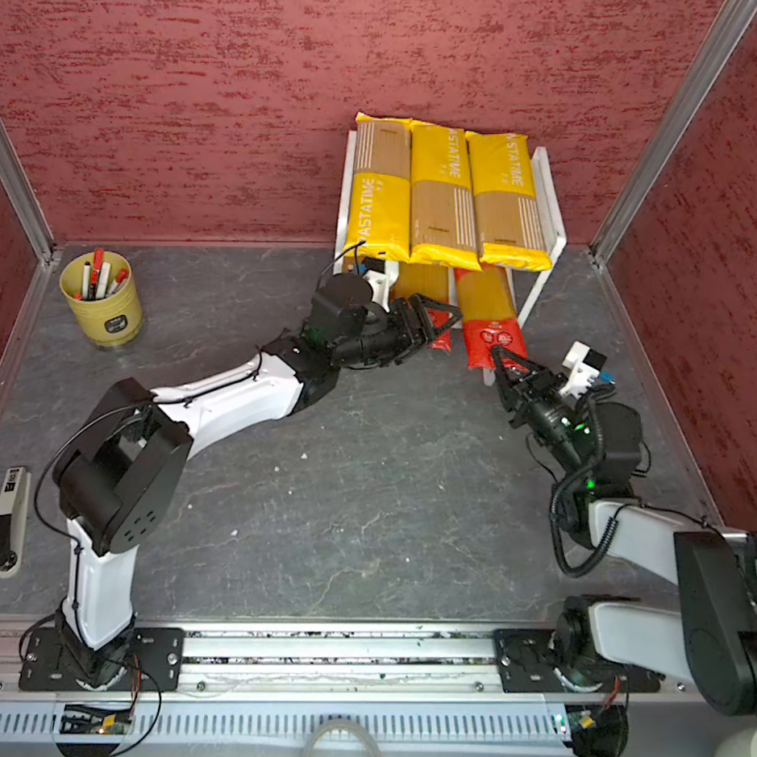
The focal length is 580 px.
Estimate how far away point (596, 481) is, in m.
0.694
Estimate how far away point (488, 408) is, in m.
0.995
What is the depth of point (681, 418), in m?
1.030
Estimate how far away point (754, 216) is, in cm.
86.5
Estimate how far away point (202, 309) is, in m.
1.133
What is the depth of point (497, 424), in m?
0.975
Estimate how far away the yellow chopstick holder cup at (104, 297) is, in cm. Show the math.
True size ≈ 16.7 cm
Endpoints: (83, 253), (124, 341)
Apparent size = √((124 − 83)² + (341 − 253)²) = 97 px
Distance from the camera = focal length × true size ÷ apparent size = 580 × 16.7 ÷ 97 = 99.9 cm
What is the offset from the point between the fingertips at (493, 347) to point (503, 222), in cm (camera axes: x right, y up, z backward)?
-0.8, 17.2, 6.1
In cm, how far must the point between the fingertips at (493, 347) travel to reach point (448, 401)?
20.5
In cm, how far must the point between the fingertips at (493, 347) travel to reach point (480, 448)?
20.8
